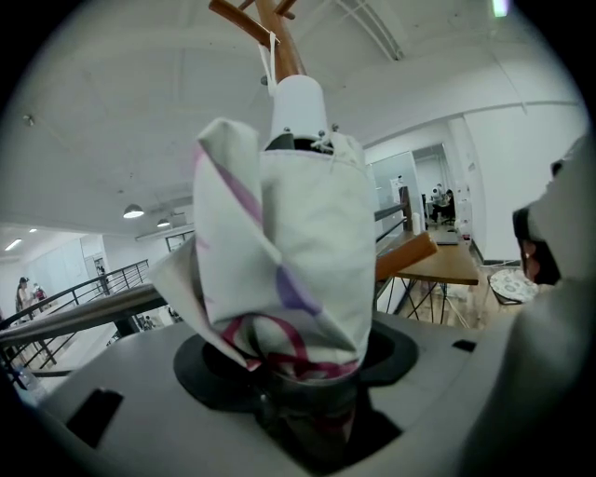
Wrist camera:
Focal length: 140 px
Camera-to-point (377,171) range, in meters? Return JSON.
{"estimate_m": 3.9}
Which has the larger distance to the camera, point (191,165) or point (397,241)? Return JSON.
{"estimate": "point (191,165)"}
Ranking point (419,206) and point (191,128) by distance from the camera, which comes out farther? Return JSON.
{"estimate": "point (419,206)"}
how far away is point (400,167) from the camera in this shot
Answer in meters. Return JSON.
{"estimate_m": 3.3}
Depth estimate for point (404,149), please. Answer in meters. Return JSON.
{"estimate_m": 3.1}
